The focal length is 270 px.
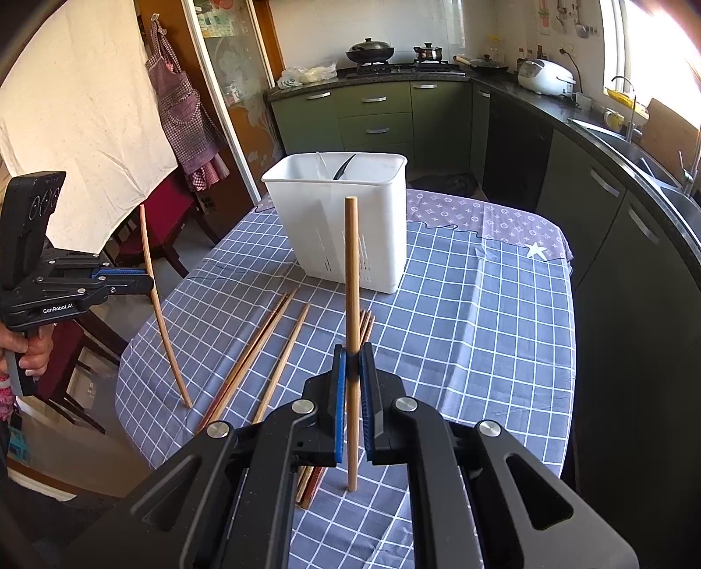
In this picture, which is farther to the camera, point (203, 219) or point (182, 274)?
point (203, 219)

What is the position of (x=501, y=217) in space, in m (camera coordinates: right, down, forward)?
(0.257, -0.119, 0.390)

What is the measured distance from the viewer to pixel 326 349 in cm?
29.8

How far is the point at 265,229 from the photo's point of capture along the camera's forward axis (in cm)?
47.1

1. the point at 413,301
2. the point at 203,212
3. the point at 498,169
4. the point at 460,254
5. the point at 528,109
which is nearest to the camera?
the point at 413,301

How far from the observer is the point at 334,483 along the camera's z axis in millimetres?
203

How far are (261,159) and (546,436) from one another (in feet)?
5.35

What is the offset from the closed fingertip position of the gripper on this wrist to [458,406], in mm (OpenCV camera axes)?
(106, 79, 102)

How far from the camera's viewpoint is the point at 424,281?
0.34 meters

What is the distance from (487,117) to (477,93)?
7.42 inches

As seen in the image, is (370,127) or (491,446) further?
(370,127)

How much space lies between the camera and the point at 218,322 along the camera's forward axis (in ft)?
1.15

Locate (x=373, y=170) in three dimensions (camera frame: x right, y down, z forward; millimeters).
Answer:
(26, -121, 257)

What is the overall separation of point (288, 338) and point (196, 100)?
1222 millimetres

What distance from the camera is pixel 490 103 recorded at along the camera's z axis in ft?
3.33

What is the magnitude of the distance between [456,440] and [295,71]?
2009 mm

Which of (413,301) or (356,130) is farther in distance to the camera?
(356,130)

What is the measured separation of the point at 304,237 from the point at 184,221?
1.37m

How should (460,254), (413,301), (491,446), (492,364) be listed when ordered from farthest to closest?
(460,254), (413,301), (492,364), (491,446)

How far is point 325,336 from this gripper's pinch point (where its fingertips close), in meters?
0.18

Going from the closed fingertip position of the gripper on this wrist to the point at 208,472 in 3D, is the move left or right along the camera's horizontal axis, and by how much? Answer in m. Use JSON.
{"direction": "left", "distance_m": 0.036}

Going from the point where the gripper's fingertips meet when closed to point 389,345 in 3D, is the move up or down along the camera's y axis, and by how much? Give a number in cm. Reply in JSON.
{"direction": "down", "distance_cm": 2.5}

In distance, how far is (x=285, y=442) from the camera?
2.46 inches

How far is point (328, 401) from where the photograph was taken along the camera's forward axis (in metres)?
0.08

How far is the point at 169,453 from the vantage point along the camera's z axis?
0.752 ft

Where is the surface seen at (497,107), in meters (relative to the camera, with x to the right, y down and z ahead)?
(0.738, -0.898, 0.953)

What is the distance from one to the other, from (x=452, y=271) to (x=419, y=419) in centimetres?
29.7
